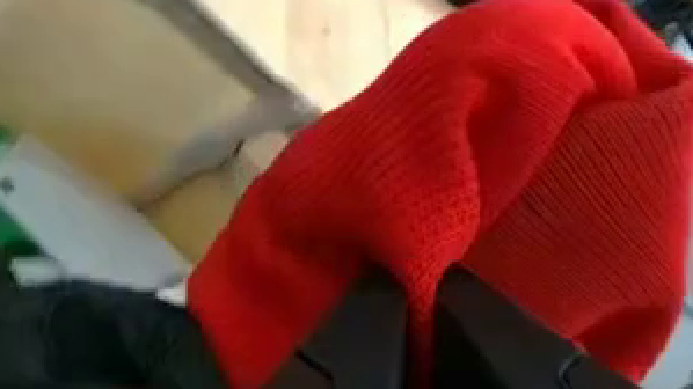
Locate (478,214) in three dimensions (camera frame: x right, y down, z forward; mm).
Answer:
(18, 3, 102)

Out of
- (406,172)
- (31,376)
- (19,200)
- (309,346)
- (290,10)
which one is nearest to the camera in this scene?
(309,346)

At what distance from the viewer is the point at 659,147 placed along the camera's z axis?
4.33 inches

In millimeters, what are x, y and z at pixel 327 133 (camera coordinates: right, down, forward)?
(-3, -9, 110)

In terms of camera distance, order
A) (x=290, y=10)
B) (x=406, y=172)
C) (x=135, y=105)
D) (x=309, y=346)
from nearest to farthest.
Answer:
(x=309, y=346), (x=406, y=172), (x=135, y=105), (x=290, y=10)

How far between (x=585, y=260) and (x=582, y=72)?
0.028 m

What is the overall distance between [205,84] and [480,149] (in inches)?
4.16

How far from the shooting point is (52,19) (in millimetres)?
170

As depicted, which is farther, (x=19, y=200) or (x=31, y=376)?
(x=19, y=200)

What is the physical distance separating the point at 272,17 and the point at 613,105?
1.122 ft

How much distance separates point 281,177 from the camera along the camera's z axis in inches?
4.44

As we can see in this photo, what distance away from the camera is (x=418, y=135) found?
0.333 ft

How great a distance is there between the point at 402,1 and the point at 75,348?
1.539ft

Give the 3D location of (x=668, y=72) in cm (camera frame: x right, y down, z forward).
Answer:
(4.9, -1.9, 11.5)

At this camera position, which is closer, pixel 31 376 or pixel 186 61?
pixel 31 376

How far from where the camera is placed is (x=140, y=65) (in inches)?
7.30

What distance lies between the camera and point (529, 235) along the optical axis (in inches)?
4.44

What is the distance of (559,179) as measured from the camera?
0.363 ft

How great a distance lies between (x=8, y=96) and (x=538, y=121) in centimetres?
13.1

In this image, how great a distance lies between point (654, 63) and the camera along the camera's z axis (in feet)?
0.379

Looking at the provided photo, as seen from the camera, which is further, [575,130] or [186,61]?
[186,61]

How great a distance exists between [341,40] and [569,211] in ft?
1.244

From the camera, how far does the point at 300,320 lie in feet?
0.366
